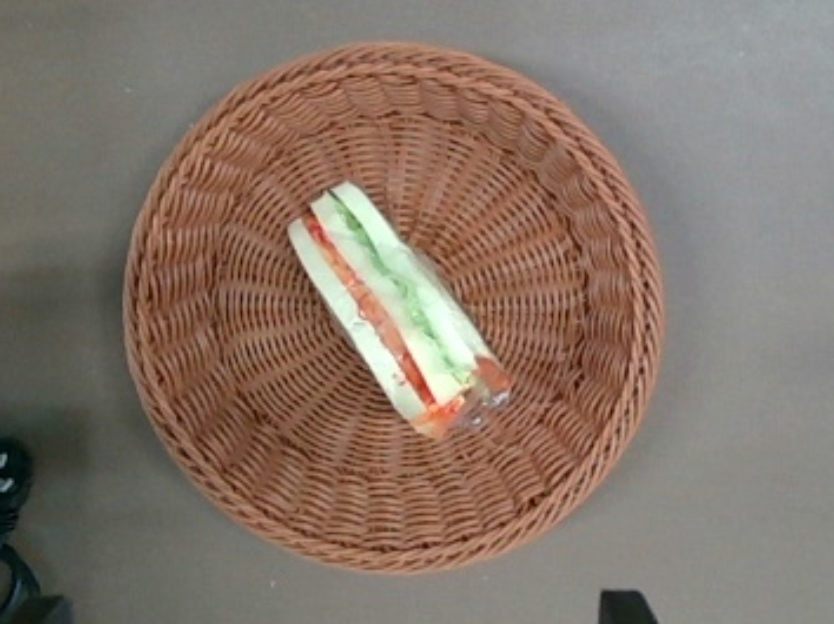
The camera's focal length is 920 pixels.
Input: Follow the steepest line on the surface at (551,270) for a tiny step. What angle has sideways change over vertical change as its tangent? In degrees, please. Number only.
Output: 87
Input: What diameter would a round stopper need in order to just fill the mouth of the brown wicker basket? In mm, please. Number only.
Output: 273
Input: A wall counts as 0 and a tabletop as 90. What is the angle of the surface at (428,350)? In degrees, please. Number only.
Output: 55
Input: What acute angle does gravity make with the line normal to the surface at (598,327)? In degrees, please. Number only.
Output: 60
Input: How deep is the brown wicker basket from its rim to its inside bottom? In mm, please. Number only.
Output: 43
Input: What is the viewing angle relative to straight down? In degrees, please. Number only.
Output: 13
